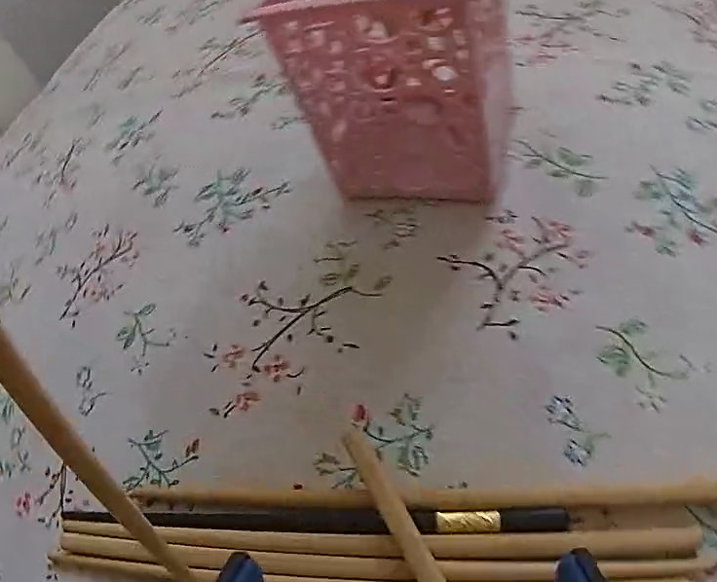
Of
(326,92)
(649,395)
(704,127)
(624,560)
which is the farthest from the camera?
(704,127)

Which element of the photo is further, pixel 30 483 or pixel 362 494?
pixel 30 483

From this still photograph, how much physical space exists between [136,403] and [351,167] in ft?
0.426

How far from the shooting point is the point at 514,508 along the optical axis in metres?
0.171

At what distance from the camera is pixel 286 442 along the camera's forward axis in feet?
0.675

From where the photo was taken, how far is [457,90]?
7.78 inches

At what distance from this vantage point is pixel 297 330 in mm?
229

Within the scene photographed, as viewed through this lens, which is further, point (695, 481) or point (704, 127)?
point (704, 127)

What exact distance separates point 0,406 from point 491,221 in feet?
0.795

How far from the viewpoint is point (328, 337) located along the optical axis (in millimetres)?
223

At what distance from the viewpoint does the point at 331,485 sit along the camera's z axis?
0.634 ft

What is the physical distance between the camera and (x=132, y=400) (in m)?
0.233

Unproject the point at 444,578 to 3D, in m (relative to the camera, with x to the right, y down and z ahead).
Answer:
(0.025, 0.085, 0.163)

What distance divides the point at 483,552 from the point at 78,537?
0.520 feet

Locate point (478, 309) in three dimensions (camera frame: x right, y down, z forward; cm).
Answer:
(4.3, 0.6, 21.3)

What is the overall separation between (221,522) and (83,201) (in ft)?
0.678

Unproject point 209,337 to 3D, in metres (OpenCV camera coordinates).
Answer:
(-0.060, 0.017, 0.238)

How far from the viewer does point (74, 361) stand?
0.832 feet

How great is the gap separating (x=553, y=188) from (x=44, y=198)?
0.284 metres

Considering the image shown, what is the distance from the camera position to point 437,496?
0.585 feet

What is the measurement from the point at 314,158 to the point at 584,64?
5.51 inches

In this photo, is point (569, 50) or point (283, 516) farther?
point (569, 50)

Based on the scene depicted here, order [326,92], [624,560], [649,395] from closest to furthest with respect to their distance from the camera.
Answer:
1. [624,560]
2. [649,395]
3. [326,92]
